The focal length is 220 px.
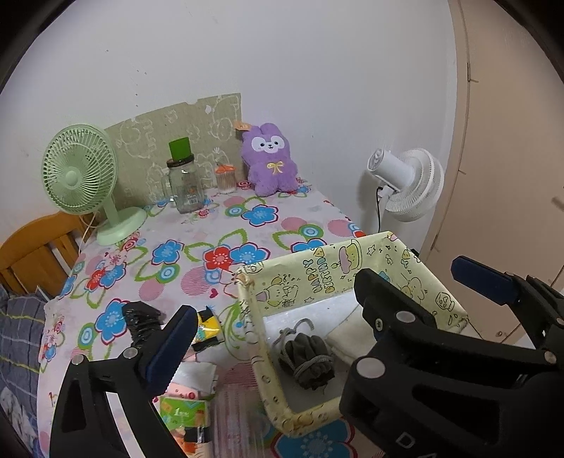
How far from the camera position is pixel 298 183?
58.0 cm

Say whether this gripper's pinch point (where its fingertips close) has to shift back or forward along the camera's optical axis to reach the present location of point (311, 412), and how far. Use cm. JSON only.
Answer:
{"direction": "back", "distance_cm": 2.3}

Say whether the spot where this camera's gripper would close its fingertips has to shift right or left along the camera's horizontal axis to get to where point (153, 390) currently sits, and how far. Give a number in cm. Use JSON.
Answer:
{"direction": "left", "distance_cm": 5.0}

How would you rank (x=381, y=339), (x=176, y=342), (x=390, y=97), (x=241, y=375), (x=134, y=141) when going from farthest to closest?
(x=390, y=97), (x=134, y=141), (x=241, y=375), (x=176, y=342), (x=381, y=339)

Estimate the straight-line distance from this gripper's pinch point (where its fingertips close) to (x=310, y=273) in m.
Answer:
0.111

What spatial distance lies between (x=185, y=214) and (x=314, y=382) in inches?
19.29

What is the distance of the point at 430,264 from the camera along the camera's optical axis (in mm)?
1175

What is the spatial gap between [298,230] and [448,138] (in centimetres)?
106.5

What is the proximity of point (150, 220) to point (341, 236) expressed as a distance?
1.584 feet

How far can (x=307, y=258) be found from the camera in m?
0.227

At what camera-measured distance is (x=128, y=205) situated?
0.561 m

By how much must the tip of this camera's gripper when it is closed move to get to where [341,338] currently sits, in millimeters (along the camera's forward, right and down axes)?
(82, 61, 64)

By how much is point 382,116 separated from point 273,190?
1.832ft

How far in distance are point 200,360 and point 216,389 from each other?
4.5 centimetres

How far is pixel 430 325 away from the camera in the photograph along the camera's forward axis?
6.0cm

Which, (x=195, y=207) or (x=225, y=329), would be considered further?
(x=195, y=207)

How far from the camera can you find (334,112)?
61.7 centimetres

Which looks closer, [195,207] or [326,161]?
[195,207]

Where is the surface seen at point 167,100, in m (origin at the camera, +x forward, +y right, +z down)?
(0.436, -0.322, -0.403)

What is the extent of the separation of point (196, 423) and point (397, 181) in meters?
0.786

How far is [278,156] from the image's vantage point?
1.760 feet

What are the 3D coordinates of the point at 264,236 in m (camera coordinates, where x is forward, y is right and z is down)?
(0.420, -0.039, -0.018)

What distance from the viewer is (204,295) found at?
0.309 metres

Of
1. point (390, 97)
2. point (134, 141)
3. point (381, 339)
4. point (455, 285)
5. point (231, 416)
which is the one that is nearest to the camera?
point (381, 339)

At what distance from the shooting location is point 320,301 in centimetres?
28.0

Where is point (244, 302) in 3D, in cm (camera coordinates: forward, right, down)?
(17.8, -3.3, 4.8)
